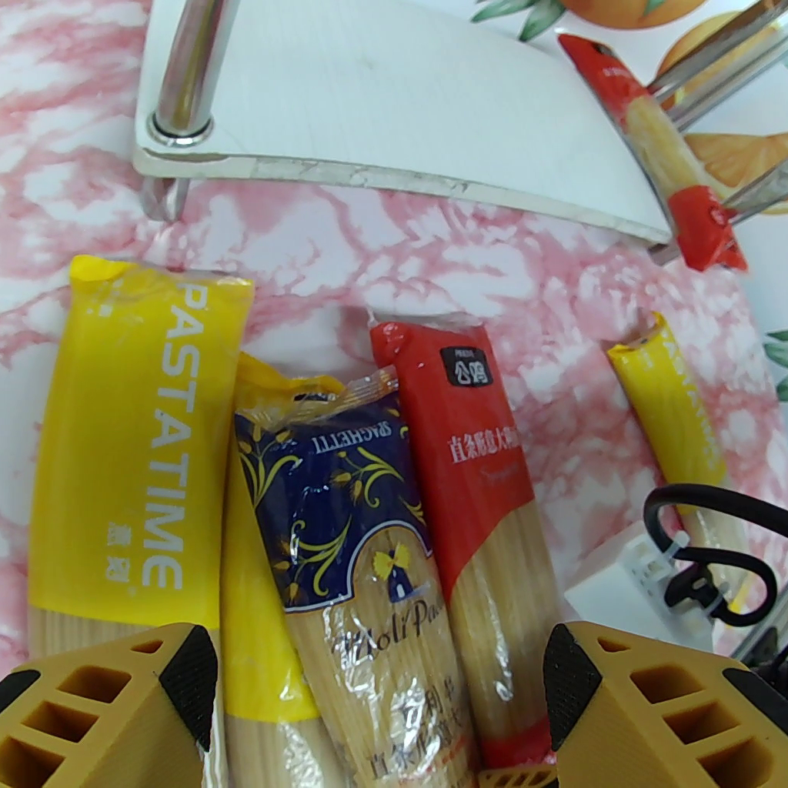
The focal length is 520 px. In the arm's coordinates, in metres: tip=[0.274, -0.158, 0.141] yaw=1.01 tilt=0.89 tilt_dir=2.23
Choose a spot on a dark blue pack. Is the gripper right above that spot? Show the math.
Dark blue pack: at (353, 492)
Going straight down, the gripper lands at: (233, 603)
Gap right in the picture ≈ 0.037 m
Gap up in the picture ≈ 0.043 m
Picture right, in the arm's axes = (cos(yaw), sin(yaw)) = (cos(1.01), sin(1.01)) = (0.532, 0.847)
Picture up, in the arm's axes = (-sin(yaw), cos(yaw)) = (-0.847, 0.532)
Move = gap right × picture right + gap up × picture up = 0.037 × (0.532, 0.847) + 0.043 × (-0.847, 0.532) = (-0.017, 0.054) m
New position = tip + move = (0.274, -0.158) + (-0.017, 0.054) = (0.257, -0.104) m
Length of the move = √((-0.017)² + 0.054²) = 0.057 m
Lined up (within 0.02 m)? 0.057 ≥ 0.02, so no
